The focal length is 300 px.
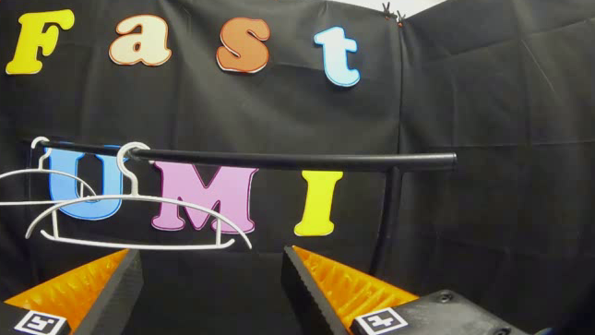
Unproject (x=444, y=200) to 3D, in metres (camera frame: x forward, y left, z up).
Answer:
(1.078, -0.595, -0.169)

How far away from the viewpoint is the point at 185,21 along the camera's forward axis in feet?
3.051

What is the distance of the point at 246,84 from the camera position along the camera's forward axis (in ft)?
3.286

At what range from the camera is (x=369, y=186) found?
45.96 inches

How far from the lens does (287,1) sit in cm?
111.5

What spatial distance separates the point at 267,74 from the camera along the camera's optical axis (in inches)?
40.56

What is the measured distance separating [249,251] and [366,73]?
926mm

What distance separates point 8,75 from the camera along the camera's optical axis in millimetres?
649

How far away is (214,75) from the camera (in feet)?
3.158

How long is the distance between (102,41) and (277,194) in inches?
35.39

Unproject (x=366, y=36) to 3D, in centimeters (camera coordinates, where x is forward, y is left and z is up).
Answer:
(124.5, -36.2, 66.1)

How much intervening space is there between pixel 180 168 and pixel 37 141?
47.0 centimetres

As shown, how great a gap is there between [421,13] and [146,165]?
1508 mm

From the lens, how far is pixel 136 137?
0.864 metres

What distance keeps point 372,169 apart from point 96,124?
2.995ft

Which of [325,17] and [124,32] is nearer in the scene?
[124,32]

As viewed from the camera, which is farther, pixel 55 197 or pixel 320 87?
pixel 320 87

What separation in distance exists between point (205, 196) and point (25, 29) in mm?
1036

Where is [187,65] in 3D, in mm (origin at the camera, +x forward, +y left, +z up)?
(926, 375, 406)

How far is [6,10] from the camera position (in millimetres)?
589
